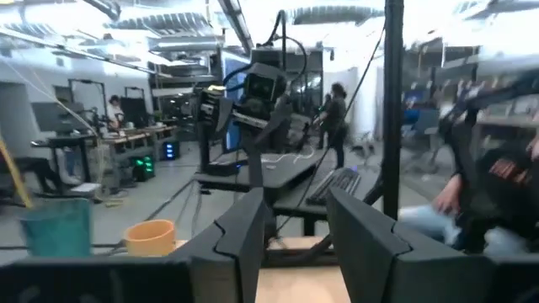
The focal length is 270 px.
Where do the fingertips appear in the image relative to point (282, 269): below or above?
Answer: Above.
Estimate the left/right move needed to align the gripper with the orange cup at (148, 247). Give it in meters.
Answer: Left 0.205 meters.
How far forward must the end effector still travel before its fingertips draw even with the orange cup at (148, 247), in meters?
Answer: 0.254 meters.
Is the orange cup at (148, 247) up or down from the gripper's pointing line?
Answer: Down.
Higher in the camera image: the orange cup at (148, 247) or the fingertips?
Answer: The fingertips.
